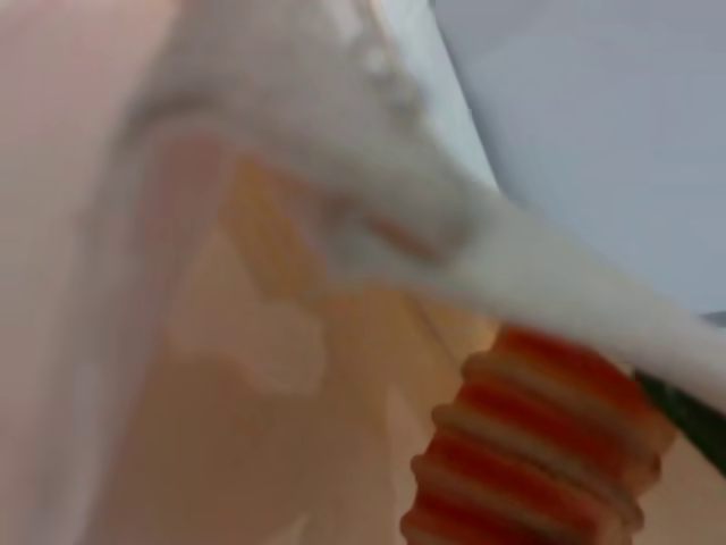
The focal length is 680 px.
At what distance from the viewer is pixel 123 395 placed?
0.729ft

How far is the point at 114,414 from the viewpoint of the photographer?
8.58 inches

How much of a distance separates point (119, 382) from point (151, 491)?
37 millimetres

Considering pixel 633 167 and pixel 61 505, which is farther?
pixel 633 167

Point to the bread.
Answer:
(545,455)

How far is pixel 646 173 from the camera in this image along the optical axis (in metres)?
0.61

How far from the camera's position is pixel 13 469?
185 millimetres

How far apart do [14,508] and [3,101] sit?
116 millimetres

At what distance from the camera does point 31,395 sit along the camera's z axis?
7.66 inches

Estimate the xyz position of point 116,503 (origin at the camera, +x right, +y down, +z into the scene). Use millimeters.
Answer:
(-78, 70, 212)

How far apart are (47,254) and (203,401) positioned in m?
0.08

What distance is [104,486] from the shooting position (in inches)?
8.27

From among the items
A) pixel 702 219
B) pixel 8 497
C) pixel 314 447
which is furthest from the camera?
pixel 702 219

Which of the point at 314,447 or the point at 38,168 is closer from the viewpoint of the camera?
the point at 38,168

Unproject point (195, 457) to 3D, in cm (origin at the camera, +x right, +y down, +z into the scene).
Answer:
(-6.1, 6.4, 24.2)

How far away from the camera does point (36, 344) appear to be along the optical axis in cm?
19.9

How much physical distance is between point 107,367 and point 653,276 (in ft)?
1.77

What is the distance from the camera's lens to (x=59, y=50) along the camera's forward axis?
0.22m
